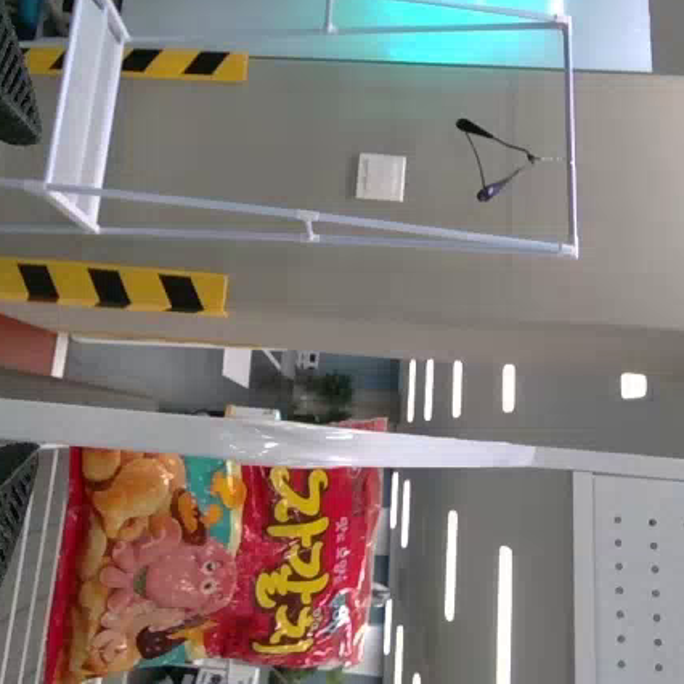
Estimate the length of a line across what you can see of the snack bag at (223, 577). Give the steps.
Actual size: about 21.1 cm
Opposite edges: (59, 565), (370, 588)
Apparent size = sqrt((370 - 59)^2 + (588 - 565)^2) = 312 px
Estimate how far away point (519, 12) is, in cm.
146.1
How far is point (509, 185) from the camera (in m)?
1.569
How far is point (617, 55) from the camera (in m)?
1.681
